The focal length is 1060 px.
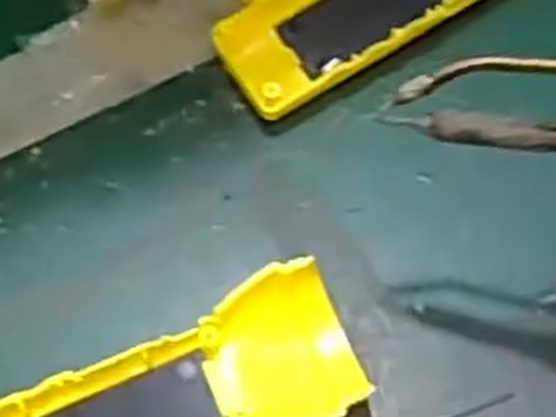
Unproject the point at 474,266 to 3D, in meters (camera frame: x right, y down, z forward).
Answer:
(0.070, 0.020, 0.377)

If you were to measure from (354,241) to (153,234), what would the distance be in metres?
0.07

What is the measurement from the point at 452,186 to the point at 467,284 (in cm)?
3.8

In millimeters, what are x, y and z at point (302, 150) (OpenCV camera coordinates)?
(9, -22, 394)

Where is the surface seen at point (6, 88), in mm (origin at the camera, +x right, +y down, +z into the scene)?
(-105, -46, 407)

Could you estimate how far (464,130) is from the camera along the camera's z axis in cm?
27.6

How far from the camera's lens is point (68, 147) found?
39.8 centimetres

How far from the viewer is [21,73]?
16.10 inches

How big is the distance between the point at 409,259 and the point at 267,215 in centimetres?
5.3

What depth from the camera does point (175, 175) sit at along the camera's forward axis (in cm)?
39.2

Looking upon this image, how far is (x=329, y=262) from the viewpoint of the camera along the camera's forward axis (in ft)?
1.24

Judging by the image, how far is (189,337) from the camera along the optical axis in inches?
13.69

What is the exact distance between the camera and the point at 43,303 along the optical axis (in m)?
0.38

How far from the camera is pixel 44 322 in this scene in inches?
14.74

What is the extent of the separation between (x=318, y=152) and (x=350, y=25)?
0.181 feet

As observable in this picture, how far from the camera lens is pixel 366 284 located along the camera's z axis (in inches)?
14.72

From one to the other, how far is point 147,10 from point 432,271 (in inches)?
6.06

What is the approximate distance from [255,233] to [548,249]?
0.343 ft
